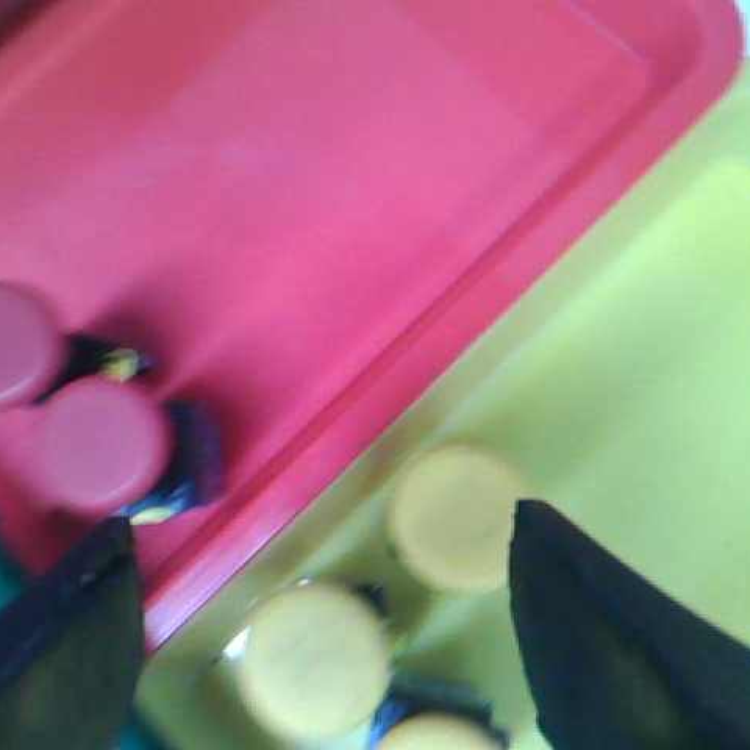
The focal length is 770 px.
- To bring the yellow tray near (649, 383) to the middle of the view, should the viewport pan right or left?
- Right.
- Pushing it toward the image centre, which direction does the yellow tray near (649, 383) go: left or right?
- Left.
